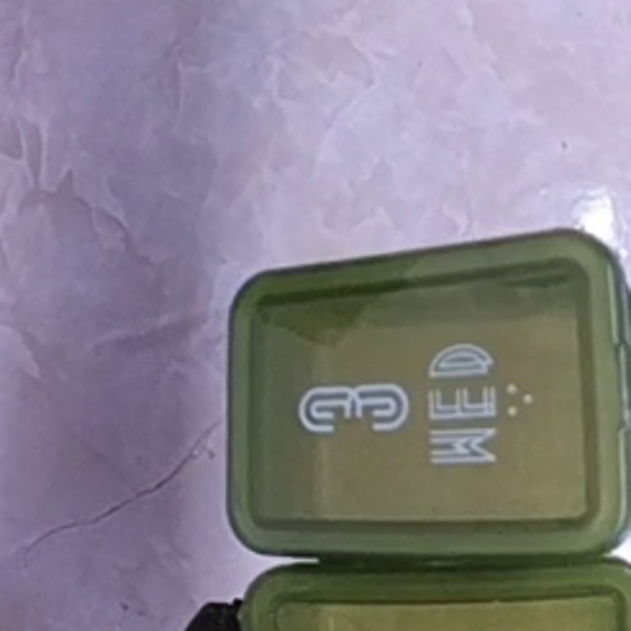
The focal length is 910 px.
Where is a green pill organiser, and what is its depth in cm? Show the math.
Position in the image: (439, 403)
Edge pixels: (430, 251), (440, 559)
Span in pixels = √((440 - 430)² + (559 - 251)²) = 308 px
Physical span ≈ 3.0 cm
Distance from the camera = focal length · physical span / span in pixels = 910 · 3.0 / 308 = 8.9 cm
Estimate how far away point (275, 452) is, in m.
0.084
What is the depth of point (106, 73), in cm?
27.1
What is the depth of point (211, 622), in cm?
8.5
